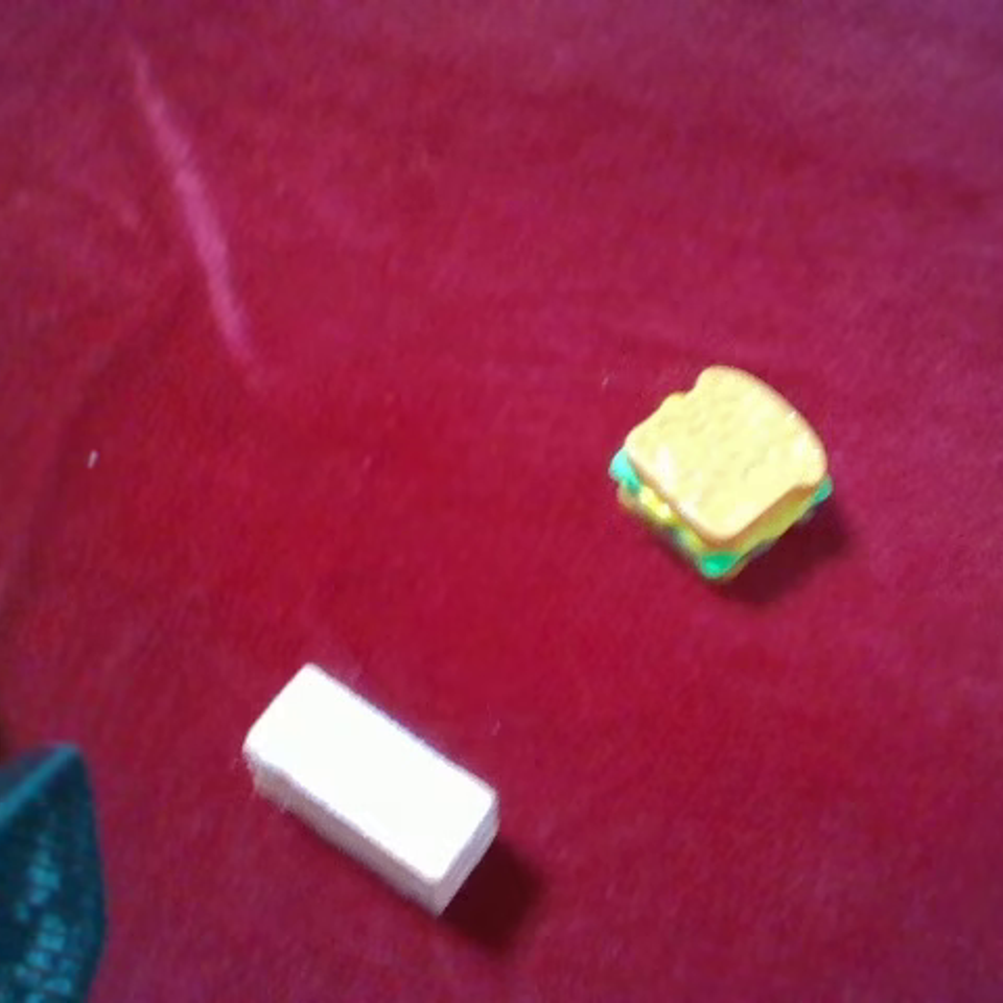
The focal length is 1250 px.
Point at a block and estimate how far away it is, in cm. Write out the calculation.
Pixel: (329, 757)
Endpoints: (263, 712), (477, 862)
Size in pixels = √((477 − 263)² + (862 − 712)²) = 261 px
Physical size ≈ 7.0 cm
Distance from the camera = focal length × physical size / size in pixels = 1250 × 7.0 / 261 = 33.5 cm
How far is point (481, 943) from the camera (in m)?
0.342
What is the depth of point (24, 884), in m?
0.098
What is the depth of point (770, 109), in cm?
51.1
